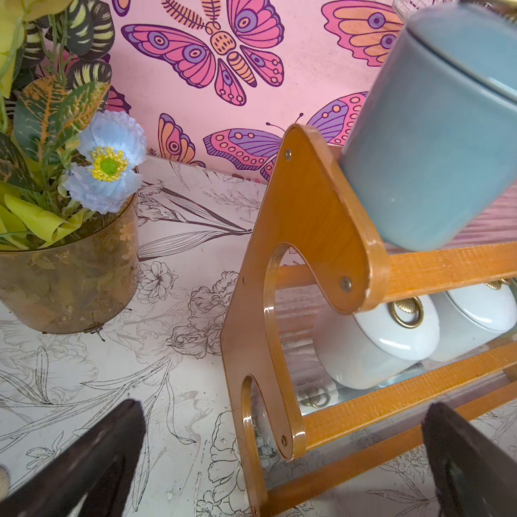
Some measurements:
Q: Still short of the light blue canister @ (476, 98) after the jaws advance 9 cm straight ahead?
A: No
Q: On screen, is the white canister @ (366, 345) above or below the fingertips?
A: Above
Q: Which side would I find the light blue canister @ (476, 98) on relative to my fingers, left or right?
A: right
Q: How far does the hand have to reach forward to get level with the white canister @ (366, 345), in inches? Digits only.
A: 3.4
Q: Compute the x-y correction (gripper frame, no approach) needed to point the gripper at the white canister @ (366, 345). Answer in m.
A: right 0.055, down 0.054
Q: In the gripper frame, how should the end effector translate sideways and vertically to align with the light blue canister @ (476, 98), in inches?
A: right 2.5, up 3.5
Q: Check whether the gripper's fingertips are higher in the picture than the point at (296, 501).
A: Yes
